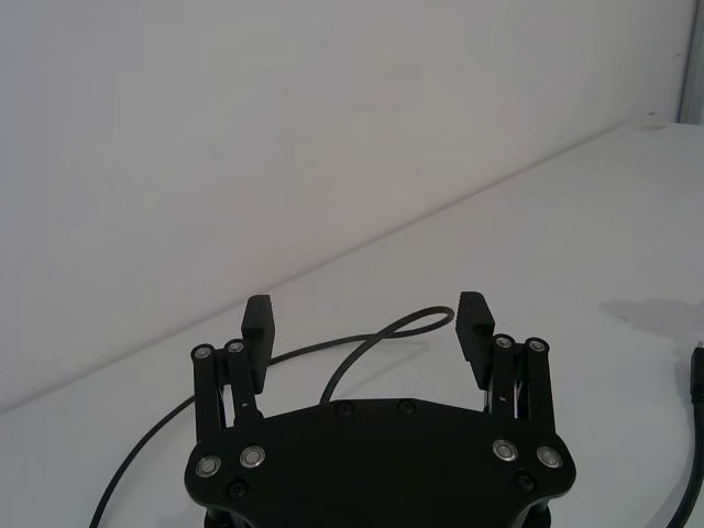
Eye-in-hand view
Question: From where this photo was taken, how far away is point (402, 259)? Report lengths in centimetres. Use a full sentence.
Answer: Point (402, 259) is at a depth of 50.5 cm.

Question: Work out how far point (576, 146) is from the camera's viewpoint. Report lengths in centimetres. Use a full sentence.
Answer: The camera is separated from point (576, 146) by 72.1 cm.

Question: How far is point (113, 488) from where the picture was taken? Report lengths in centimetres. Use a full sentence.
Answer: Measured from the camera, point (113, 488) is 31.4 cm away.

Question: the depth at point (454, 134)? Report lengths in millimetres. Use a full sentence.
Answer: The depth of point (454, 134) is 565 mm.

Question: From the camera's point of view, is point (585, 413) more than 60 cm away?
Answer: Nope

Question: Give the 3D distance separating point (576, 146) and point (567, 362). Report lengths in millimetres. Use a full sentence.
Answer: Between point (576, 146) and point (567, 362), the distance is 527 mm.

